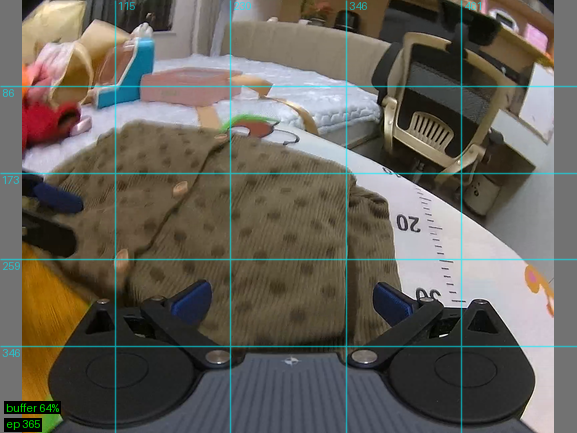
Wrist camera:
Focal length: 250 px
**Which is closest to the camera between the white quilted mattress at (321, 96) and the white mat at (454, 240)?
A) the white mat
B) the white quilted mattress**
A

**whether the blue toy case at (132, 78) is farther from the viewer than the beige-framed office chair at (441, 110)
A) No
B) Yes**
A

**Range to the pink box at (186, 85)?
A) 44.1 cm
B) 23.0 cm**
A

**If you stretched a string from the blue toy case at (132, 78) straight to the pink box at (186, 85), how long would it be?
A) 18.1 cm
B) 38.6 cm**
A

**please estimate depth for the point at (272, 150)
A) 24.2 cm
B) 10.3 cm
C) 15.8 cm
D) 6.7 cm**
A

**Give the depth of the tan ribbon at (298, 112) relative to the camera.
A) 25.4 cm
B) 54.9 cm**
B

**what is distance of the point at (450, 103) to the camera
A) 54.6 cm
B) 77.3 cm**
B

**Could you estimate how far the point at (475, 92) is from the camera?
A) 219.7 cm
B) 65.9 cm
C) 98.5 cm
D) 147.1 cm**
B

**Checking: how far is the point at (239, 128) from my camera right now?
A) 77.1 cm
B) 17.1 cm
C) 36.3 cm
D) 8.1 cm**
C

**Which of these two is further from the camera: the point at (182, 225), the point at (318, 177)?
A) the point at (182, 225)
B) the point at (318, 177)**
B

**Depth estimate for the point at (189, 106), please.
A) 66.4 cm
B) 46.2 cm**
B

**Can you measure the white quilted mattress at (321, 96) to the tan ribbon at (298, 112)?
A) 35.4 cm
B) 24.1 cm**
B

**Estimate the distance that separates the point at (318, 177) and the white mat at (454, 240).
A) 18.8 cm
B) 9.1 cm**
A

